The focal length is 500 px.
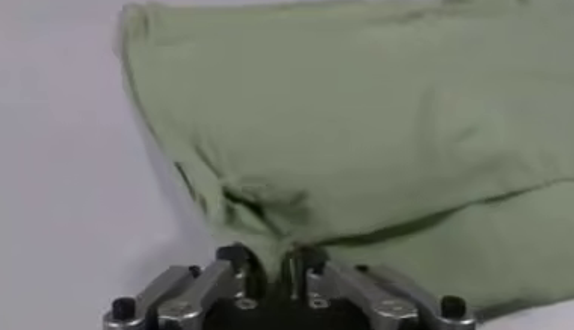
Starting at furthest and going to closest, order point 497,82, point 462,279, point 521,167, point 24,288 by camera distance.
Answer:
point 497,82
point 521,167
point 462,279
point 24,288

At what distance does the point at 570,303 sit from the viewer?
280 millimetres

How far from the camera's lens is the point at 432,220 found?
0.299 meters

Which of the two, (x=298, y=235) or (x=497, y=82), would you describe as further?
(x=497, y=82)

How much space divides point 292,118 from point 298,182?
6.4cm

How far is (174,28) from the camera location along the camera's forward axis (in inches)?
16.35

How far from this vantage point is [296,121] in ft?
1.140

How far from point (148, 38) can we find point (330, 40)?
15.6 cm

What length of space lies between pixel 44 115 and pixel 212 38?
0.151 metres

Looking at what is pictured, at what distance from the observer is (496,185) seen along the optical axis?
0.325 m

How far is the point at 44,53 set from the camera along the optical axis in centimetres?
38.1

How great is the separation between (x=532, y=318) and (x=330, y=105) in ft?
0.596

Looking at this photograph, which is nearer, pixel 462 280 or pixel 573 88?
pixel 462 280

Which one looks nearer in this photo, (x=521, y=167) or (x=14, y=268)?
(x=14, y=268)

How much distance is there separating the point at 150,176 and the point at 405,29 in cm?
28.2

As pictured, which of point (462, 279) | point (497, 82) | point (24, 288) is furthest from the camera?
point (497, 82)

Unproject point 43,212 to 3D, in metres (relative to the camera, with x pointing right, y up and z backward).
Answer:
(-0.139, -0.027, -0.274)

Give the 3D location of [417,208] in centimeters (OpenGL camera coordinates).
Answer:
(7.5, -2.5, -30.1)

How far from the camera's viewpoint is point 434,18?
1.607 feet

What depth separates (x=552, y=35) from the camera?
49.9 cm

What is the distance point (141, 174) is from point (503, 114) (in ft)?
0.879

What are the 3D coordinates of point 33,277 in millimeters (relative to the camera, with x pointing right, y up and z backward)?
(-129, -57, -246)

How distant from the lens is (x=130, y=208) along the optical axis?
0.936 feet
